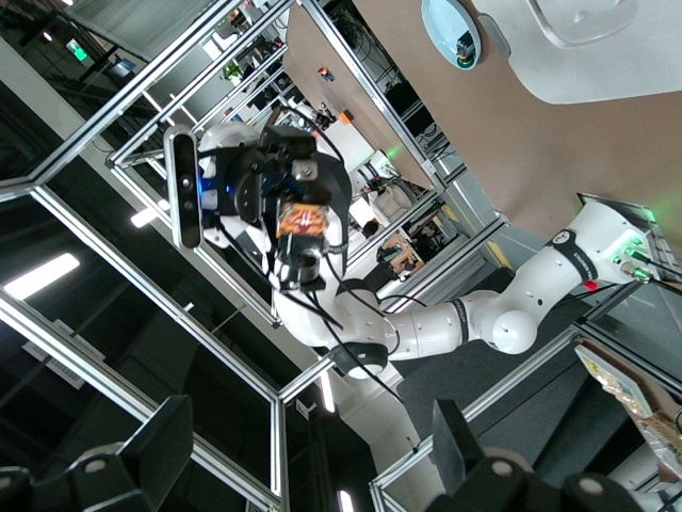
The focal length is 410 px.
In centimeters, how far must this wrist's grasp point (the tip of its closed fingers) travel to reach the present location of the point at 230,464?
114.5

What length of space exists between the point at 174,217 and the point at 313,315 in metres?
0.313

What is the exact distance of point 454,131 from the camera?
1376mm

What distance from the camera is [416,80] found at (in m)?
1.332

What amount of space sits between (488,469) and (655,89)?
444mm

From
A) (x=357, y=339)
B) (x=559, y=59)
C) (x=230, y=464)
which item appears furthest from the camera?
(x=230, y=464)

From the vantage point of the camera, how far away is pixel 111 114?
129.5 cm

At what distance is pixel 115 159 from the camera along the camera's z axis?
2013 millimetres

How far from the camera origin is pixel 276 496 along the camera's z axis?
1238 mm

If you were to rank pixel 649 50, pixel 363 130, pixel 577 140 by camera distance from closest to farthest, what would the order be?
pixel 649 50 → pixel 577 140 → pixel 363 130

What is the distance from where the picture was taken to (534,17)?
0.455 meters

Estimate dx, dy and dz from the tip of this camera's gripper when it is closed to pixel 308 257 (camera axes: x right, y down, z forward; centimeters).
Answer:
(-2.8, -6.0, 29.3)

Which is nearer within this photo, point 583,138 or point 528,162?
point 583,138

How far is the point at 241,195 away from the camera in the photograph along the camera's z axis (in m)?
0.414

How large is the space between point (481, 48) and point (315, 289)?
0.678 meters

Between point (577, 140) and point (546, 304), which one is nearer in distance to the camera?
point (577, 140)

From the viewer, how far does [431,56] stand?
1.113 metres

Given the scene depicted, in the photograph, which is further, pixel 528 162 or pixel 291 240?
pixel 528 162

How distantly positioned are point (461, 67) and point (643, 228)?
52.7 cm

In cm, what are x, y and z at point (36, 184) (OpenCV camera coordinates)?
(-97.0, -23.2, 129.0)

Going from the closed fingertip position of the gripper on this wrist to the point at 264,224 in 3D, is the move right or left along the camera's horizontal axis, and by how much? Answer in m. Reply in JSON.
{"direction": "left", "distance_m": 0.074}

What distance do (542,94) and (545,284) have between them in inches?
18.29

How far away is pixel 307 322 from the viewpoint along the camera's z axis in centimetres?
67.7

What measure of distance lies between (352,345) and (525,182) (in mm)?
762

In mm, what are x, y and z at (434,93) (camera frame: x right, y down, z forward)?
(281, -510, 1276)

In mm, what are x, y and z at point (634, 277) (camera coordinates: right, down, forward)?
(631, 44, 886)

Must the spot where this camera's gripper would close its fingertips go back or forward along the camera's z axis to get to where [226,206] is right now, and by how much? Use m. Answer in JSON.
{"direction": "forward", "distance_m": 0.267}
